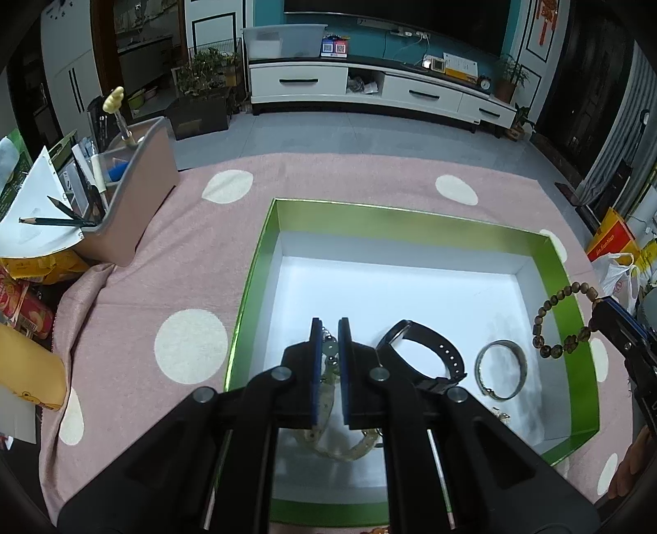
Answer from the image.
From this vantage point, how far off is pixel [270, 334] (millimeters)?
Estimated at 194 millimeters.
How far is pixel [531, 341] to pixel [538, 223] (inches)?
~9.3 inches
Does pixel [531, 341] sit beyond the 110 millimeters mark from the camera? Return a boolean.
true
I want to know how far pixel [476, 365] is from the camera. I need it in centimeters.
Approximately 18.1 centimeters.
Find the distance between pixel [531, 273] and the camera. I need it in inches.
About 8.4 inches.
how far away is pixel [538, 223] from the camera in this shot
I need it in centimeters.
It's 31.4 centimeters away.
